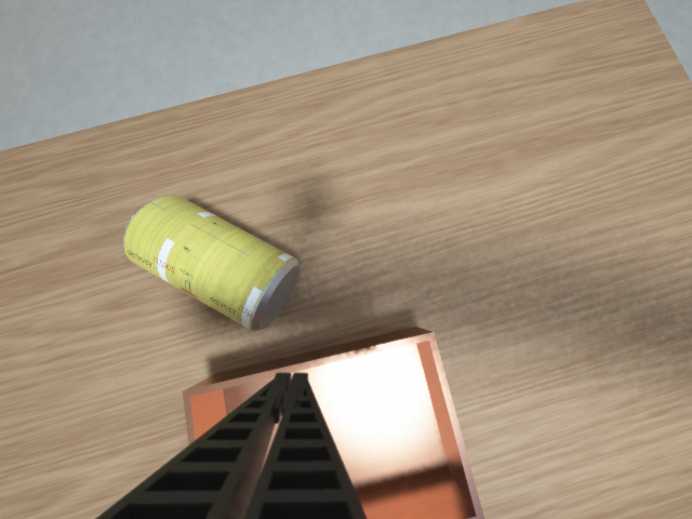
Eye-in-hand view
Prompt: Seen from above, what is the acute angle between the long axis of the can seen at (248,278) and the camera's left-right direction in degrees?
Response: 28

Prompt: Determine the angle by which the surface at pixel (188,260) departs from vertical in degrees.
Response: 80

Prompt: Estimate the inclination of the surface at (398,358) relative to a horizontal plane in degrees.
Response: 0

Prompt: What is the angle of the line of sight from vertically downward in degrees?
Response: 10

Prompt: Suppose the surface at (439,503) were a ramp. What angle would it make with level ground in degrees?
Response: 90

